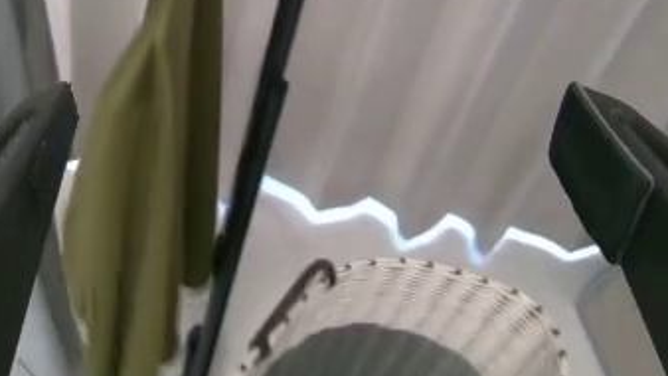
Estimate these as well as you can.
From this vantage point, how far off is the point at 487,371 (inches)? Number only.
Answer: 37.4
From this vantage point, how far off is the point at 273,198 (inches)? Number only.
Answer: 59.9
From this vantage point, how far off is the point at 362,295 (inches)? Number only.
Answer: 34.5
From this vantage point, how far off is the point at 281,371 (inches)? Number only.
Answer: 36.5
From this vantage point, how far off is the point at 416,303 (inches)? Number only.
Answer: 35.5
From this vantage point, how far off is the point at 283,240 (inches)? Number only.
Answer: 57.3
